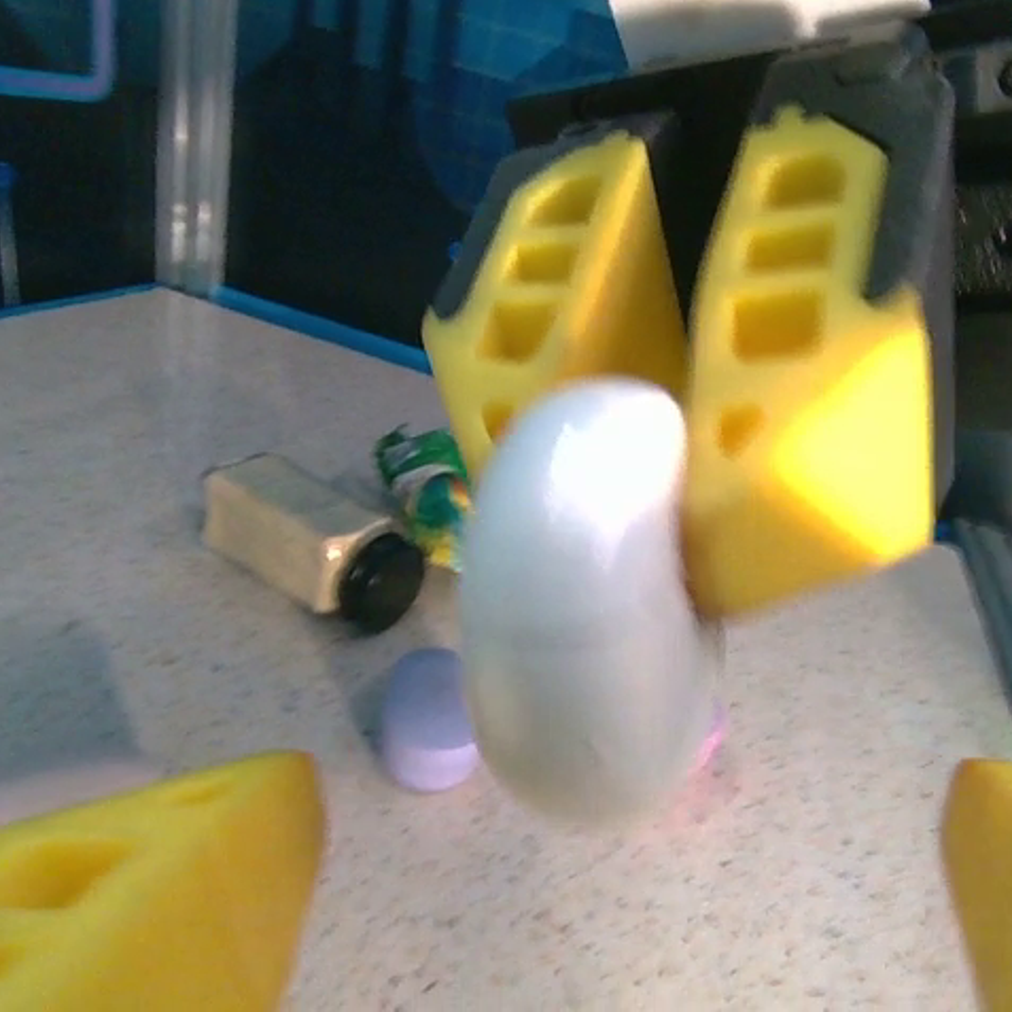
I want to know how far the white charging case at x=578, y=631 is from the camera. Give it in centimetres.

Approx. 7.3 centimetres.

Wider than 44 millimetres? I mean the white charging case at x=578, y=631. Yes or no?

No.

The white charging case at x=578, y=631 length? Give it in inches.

Approx. 1.7 inches.

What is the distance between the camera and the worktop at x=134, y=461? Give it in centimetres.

Approx. 45.0 centimetres.

